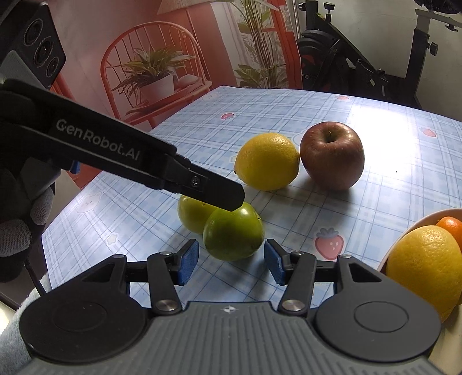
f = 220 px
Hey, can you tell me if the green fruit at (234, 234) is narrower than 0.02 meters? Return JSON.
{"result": false}
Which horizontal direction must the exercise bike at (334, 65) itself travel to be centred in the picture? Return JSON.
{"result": "left"}
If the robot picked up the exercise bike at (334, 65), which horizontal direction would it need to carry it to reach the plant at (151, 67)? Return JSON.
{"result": "left"}
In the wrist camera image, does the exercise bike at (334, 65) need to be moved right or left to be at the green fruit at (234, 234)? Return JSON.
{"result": "left"}
